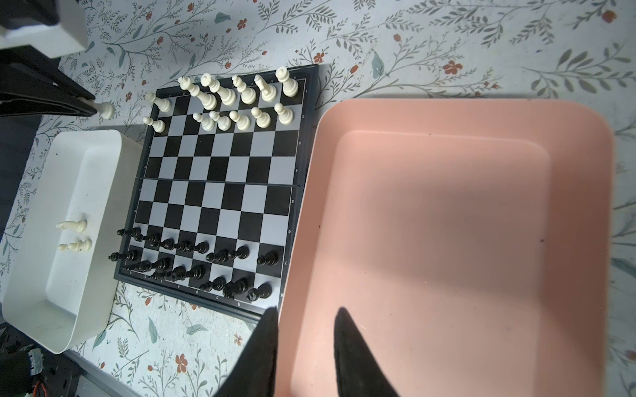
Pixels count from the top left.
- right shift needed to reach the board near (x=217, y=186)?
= no
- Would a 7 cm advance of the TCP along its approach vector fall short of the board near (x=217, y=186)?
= yes
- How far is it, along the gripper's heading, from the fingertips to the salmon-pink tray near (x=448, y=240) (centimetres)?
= 8.4
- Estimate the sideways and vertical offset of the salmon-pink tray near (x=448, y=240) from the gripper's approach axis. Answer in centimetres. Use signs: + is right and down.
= (+11.7, +2.7)
